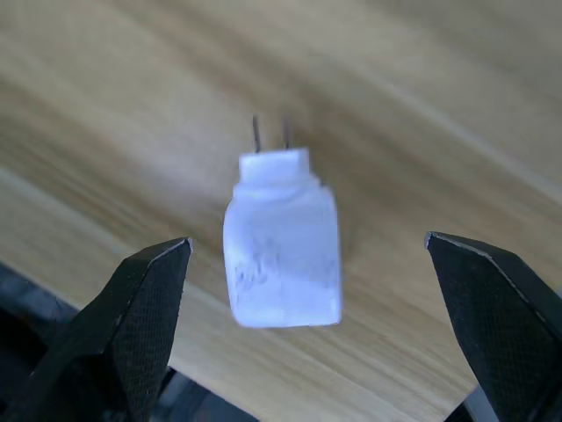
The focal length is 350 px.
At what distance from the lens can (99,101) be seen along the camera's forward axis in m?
0.162

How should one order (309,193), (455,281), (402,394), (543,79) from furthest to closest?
(402,394), (543,79), (309,193), (455,281)

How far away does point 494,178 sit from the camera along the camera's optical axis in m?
0.156

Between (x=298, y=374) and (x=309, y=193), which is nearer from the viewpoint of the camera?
(x=309, y=193)

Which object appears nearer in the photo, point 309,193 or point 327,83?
point 309,193

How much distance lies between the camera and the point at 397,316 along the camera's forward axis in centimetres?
16.9

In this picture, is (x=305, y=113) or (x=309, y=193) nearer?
(x=309, y=193)

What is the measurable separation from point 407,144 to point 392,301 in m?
0.076

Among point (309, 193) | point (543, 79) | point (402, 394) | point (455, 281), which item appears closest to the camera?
point (455, 281)

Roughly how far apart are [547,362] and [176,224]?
0.150m

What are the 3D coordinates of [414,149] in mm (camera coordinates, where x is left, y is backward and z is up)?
(-60, -156, 28)

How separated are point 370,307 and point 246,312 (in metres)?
0.075

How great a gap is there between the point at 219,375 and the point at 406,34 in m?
0.191

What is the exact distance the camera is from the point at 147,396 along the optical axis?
7.0cm

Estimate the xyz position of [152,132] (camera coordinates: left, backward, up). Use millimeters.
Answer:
(63, -162, 38)

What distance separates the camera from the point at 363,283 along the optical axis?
168 mm

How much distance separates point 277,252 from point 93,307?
0.203 feet

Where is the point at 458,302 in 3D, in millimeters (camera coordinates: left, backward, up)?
(-45, -87, -23)

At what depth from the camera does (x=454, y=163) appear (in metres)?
0.156

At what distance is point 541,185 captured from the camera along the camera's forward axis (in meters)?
0.155

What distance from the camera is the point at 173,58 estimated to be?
0.156m

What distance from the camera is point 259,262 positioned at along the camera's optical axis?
11.6 centimetres
